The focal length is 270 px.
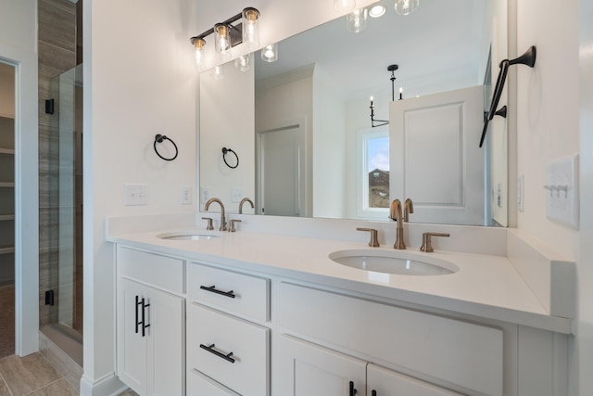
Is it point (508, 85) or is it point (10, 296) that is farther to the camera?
point (10, 296)

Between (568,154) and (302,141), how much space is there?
1142 mm

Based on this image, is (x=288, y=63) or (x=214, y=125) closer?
(x=288, y=63)

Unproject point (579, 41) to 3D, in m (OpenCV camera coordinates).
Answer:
(0.45, -0.25, 0.42)

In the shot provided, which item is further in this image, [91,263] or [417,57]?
[91,263]

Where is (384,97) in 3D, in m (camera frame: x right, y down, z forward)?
(0.41, -0.46, 1.22)

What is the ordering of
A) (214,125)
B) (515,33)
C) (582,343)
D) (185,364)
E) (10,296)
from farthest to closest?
1. (10,296)
2. (214,125)
3. (185,364)
4. (515,33)
5. (582,343)

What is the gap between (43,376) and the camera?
1609 millimetres

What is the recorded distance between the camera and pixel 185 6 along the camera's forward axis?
1.86 metres

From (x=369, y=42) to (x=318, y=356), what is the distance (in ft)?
4.46

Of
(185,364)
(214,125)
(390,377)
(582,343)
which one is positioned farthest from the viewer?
(214,125)

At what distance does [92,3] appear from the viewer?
1394 mm

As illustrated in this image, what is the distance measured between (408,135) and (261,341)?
3.24 feet

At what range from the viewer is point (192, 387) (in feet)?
3.47

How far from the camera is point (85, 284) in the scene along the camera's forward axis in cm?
144

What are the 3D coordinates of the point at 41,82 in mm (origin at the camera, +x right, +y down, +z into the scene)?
(-1768, -802, 1850)

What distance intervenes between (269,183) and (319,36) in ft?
2.79

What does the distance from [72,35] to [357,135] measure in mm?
2306

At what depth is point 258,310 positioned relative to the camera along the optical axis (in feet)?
2.83

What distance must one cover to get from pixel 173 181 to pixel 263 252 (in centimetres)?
110

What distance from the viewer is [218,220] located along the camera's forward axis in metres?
1.80

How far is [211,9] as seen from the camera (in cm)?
181

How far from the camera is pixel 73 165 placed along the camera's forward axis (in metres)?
1.79
